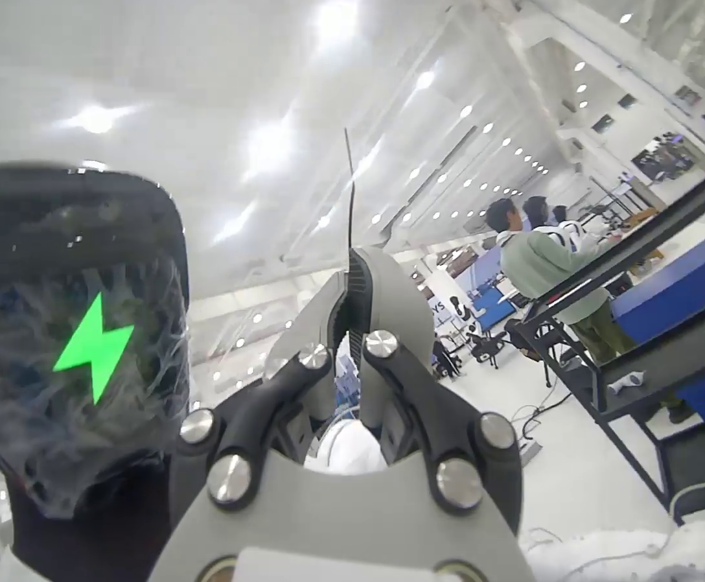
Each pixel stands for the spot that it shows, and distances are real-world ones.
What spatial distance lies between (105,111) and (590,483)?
15.713 ft

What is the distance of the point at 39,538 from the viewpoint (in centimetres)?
17.5

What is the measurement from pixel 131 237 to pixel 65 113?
3.771 m

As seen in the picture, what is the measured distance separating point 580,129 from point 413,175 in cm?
334.7

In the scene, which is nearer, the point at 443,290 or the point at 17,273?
the point at 17,273

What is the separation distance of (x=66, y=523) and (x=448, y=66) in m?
5.135

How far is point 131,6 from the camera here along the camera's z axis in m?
2.127

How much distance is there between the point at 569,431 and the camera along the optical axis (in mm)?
2501

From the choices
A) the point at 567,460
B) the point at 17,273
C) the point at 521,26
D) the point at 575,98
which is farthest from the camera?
the point at 575,98

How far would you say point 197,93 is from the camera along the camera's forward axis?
286.5cm

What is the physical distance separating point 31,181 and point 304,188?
4584mm

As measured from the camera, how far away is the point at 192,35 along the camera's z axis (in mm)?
2471

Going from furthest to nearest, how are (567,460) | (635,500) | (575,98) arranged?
(575,98) → (567,460) → (635,500)

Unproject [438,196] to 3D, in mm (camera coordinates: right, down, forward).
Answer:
(1774, -1890, 6209)

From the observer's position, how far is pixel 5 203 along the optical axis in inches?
5.56

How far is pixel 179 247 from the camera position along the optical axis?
0.784 ft

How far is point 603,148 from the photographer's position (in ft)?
17.804

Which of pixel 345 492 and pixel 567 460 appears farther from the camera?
pixel 567 460

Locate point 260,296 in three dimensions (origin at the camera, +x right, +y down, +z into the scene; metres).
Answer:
(-1.620, 0.104, 5.614)

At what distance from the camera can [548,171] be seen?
21.190ft

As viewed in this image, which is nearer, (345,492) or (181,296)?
(345,492)

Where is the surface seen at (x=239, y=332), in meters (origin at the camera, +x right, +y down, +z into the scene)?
(-1.987, 0.746, 5.537)

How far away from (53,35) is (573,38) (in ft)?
19.156
